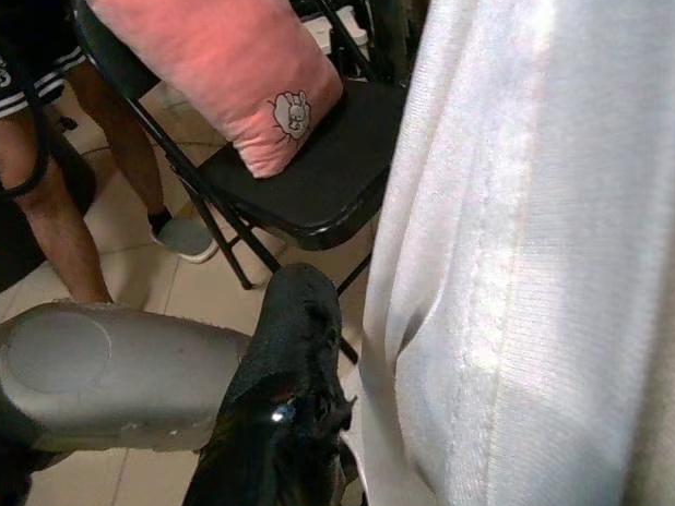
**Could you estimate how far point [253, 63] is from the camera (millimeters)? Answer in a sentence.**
The distance from the camera to point [253, 63] is 660 millimeters.

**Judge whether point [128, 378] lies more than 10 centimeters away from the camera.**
yes

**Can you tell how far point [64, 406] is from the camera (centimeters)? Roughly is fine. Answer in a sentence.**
The range from the camera to point [64, 406] is 24 centimeters.

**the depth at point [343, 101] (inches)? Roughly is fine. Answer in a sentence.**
In camera coordinates, point [343, 101] has a depth of 33 inches.

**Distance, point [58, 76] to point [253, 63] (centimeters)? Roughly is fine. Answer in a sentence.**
The 3D distance between point [58, 76] and point [253, 63] comes to 52 centimeters.

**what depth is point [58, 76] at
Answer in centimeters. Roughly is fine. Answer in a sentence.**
Looking through the camera, point [58, 76] is about 90 centimeters away.

